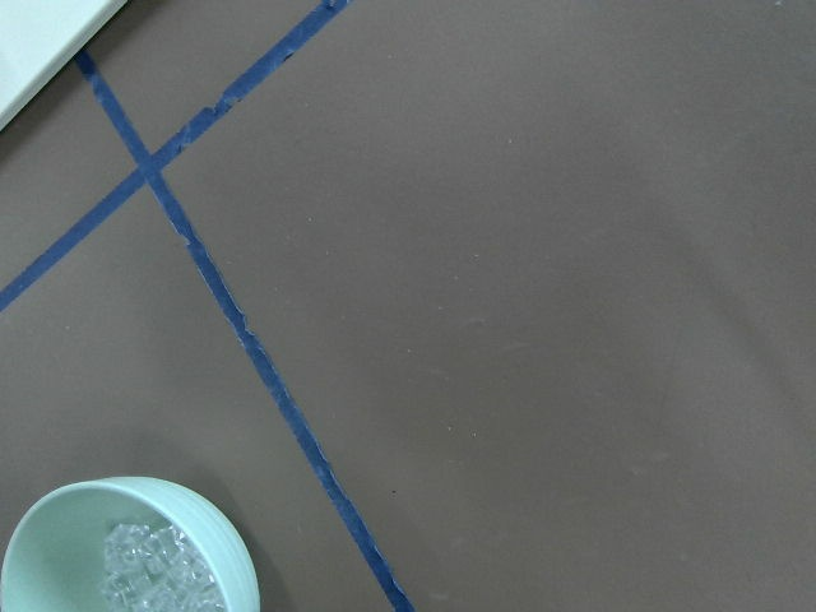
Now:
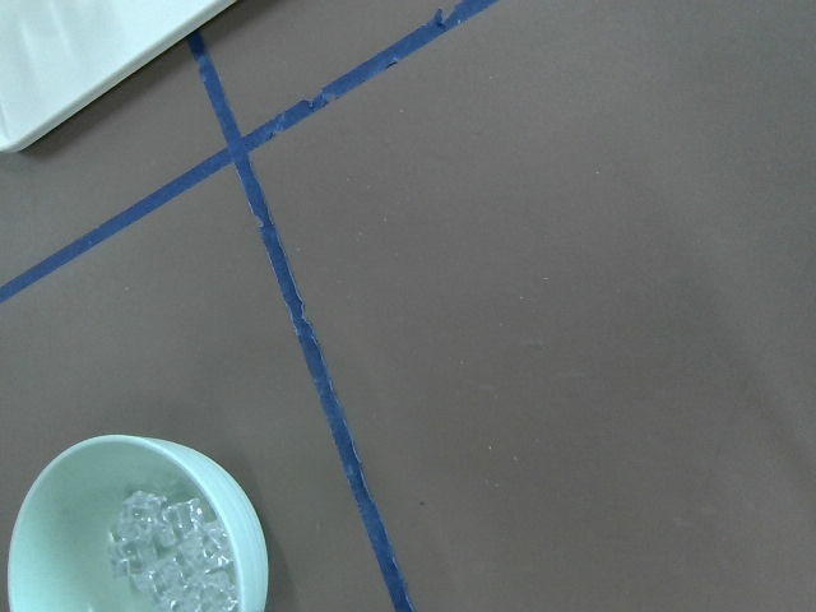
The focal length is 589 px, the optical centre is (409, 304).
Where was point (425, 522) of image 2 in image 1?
[399, 508]
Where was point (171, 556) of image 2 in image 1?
[163, 582]
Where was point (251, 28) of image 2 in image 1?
[138, 39]
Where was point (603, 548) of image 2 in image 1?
[570, 506]
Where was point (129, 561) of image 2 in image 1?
[124, 593]
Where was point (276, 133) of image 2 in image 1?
[184, 146]
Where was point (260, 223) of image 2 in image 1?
[187, 241]
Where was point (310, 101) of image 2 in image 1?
[212, 107]
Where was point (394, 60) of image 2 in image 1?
[290, 52]
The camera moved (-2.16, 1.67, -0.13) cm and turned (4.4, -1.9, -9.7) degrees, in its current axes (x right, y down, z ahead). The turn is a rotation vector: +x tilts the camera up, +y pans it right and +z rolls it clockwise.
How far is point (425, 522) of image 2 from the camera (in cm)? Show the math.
Same point in image 1: (399, 508)
Lens distortion: small
Without the rotation = (399, 508) rotated by (-4.4, 1.9, 9.7) degrees = (379, 557)
Shift in x = 379 − 425 = -46 px
Pixels from centre = 379 − 409 = -30 px
Depth = (focal length × move right − pixels from centre × move ahead) / shift = (589 × (-2.16) − (-30) × (-0.13)) / (-46) = (-1272.24 − 3.9) / (-46) = -1276.14 / (-46) = 27.7 cm
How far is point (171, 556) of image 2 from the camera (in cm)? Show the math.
Same point in image 1: (163, 582)
Lens distortion: small
Without the rotation = (163, 582) rotated by (-4.4, 1.9, 9.7) degrees = (129, 589)
Shift in x = 129 − 171 = -42 px
Pixels from centre = 129 − 409 = -280 px
Depth = (focal length × move right − pixels from centre × move ahead) / shift = (589 × (-2.16) − (-280) × (-0.13)) / (-42) = (-1272.24 − 36.4) / (-42) = -1308.64 / (-42) = 31.2 cm
